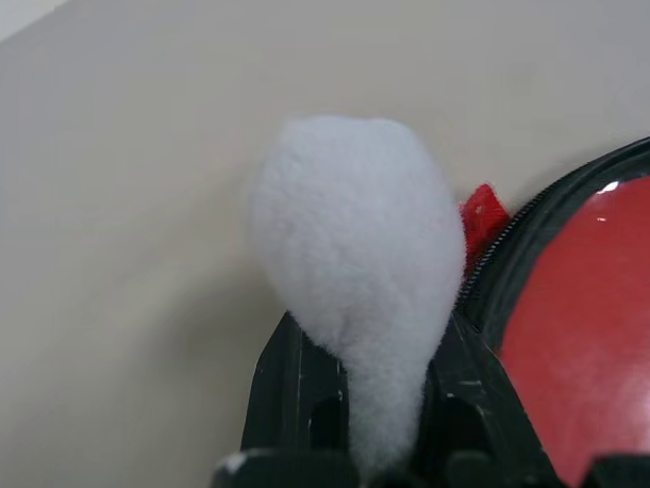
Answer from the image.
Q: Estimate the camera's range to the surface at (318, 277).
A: 6.2 centimeters.
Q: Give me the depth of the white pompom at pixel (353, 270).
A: 6.0 centimeters.
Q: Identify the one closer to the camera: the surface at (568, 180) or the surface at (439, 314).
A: The surface at (439, 314).
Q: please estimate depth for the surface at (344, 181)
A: 6.3 centimeters.
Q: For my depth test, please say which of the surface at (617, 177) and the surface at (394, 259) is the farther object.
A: The surface at (617, 177).
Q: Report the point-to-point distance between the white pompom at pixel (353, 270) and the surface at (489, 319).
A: 5.3 centimeters.
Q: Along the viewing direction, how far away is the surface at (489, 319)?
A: 9.8 centimeters.
